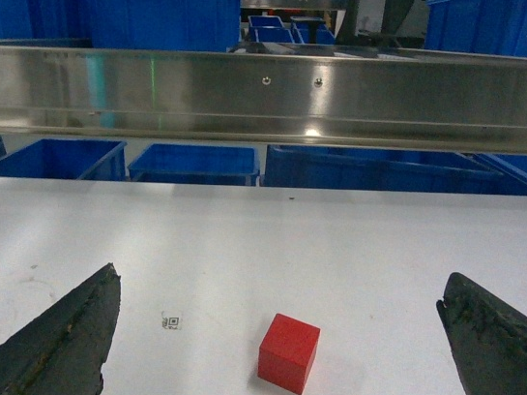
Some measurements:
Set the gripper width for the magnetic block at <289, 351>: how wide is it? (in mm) It measures about 37 millimetres.
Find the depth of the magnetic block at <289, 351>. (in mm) The magnetic block at <289, 351> sits about 274 millimetres away.
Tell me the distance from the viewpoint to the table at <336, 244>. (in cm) Roughly 44.0 centimetres from the viewpoint.
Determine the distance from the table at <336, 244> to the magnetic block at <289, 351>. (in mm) Estimated: 188 millimetres.
